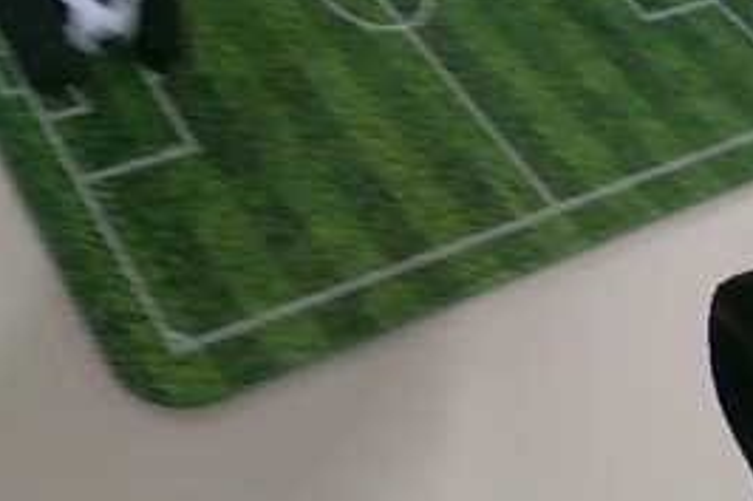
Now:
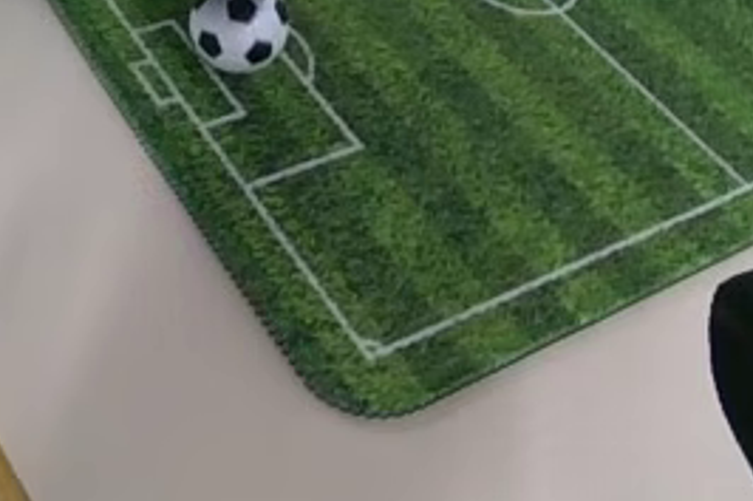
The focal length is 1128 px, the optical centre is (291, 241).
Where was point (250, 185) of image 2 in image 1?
[83, 178]
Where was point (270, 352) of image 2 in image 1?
[80, 339]
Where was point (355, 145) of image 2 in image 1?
[189, 146]
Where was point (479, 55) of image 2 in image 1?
[322, 65]
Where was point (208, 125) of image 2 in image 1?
[49, 118]
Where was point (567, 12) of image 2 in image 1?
[413, 29]
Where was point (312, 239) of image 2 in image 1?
[135, 234]
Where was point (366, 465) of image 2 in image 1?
[156, 450]
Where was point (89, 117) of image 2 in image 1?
out of view
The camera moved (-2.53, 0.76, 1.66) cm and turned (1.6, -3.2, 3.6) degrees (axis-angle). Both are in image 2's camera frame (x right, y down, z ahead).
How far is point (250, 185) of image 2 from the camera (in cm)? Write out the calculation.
Same point in image 1: (83, 178)
Lens distortion: small
With the camera's turn undone = (83, 178) rotated by (-1.6, 3.2, -3.6) degrees = (145, 221)
Disparity in x = 145 - 250 = -105 px
Pixels from centre = 145 - 291 = -146 px
Depth = (focal length * move right - pixels from centre * move ahead) / disparity = (1128 * (-2.53) - (-146) * 1.66) / (-105) = (-2853.84 - (-242.36)) / (-105) = -2611.48 / (-105) = 24.9 cm
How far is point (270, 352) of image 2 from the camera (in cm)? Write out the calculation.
Same point in image 1: (80, 339)
Lens distortion: small
With the camera's turn undone = (80, 339) rotated by (-1.6, 3.2, -3.6) degrees = (152, 381)
Disparity in x = 152 - 270 = -118 px
Pixels from centre = 152 - 291 = -139 px
Depth = (focal length * move right - pixels from centre * move ahead) / disparity = (1128 * (-2.53) - (-139) * 1.66) / (-118) = (-2853.84 - (-230.74)) / (-118) = -2623.1 / (-118) = 22.2 cm
